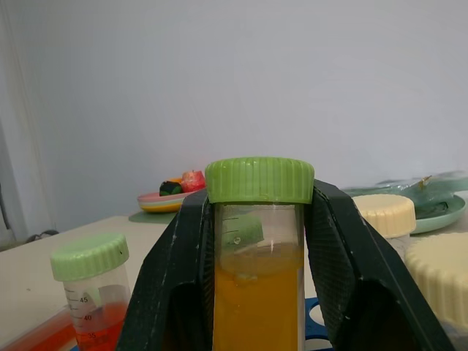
- the green cap at (91, 256) overall length (centimeters): 4
- camera depth of the ribbed cream cap at (398, 212) (centimeters): 14
